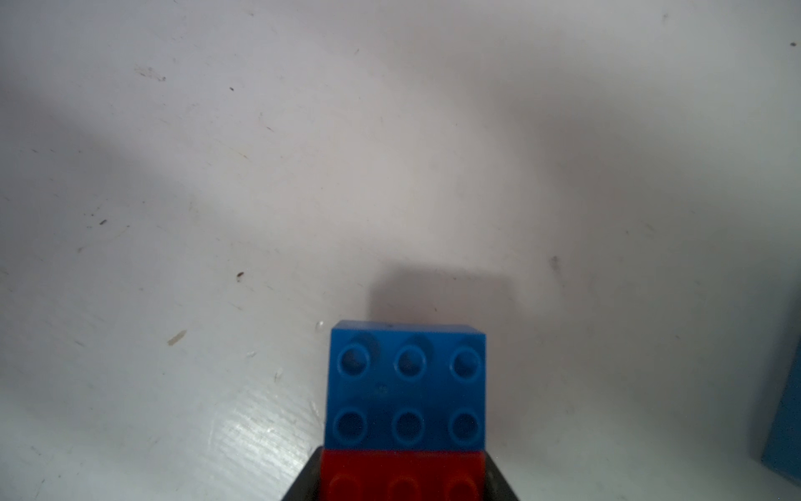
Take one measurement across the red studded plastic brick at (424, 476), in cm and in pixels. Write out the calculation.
Real span ≈ 4.2 cm
Edge pixels: (320, 475), (483, 477)
Span in the image = √((483 − 320)² + (477 − 475)²) = 163 px
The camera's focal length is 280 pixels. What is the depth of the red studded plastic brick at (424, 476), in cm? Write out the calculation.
Distance from the camera = focal length × real span / span in the image = 280 × 4.2 / 163 = 7.2 cm
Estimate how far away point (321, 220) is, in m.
0.099
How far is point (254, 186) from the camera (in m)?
0.097
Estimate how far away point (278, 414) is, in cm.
10.3
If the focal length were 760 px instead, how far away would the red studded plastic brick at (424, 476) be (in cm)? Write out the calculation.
Distance from the camera = focal length × real span / span in the image = 760 × 4.2 / 163 = 19.6 cm
